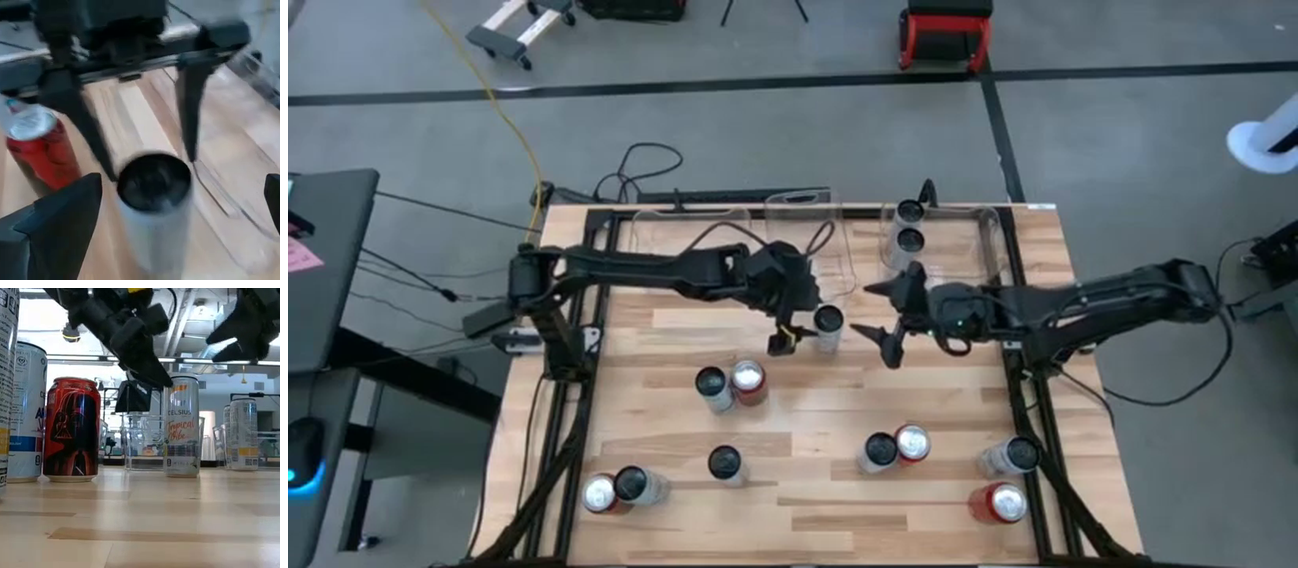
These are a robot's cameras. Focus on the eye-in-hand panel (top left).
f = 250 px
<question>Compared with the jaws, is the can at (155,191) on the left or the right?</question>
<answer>The can at (155,191)? left.</answer>
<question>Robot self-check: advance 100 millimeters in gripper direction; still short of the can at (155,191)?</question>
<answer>No.</answer>
